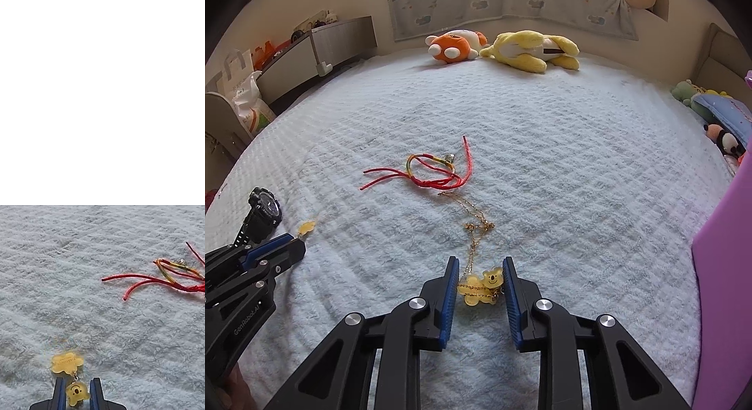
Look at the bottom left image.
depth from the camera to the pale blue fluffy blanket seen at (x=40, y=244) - 9.0 in
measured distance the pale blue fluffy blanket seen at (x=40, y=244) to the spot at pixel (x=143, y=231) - 4.7 in
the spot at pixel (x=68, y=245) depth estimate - 9.1 in
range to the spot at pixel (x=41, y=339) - 6.1 in
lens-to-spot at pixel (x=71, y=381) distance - 5.0 in
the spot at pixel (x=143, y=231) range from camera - 10.3 in
